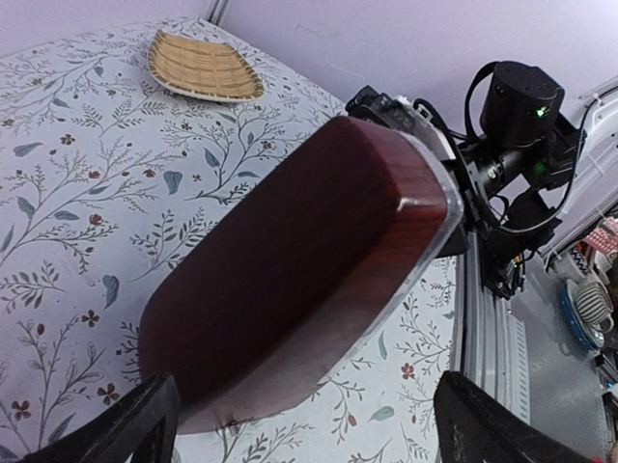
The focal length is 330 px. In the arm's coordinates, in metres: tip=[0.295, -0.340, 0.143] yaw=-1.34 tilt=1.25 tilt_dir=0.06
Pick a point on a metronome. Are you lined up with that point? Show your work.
Metronome: pixel (290, 280)
Where the gripper would land if lowered vertically: (212, 434)
Error right in the picture ~ -0.015 m (measured in the arm's xy plane; from this camera angle, the point appears right of the landing spot)
Error up in the picture ~ 0.027 m
Picture right, in the arm's axes = (cos(yaw), sin(yaw)) = (cos(-1.34), sin(-1.34)) = (0.229, -0.973)
Picture up, in the arm's axes = (-sin(yaw), cos(yaw)) = (0.973, 0.229)
Move = error right * picture right + error up * picture up = -0.015 * (0.229, -0.973) + 0.027 * (0.973, 0.229) = (0.023, 0.021) m
New position = tip + move = (0.295, -0.340) + (0.023, 0.021) = (0.318, -0.319) m
Distance to move = sqrt(0.023**2 + 0.021**2) = 0.031 m
Lined up (within 0.02 m)? 0.031 >= 0.02, so no
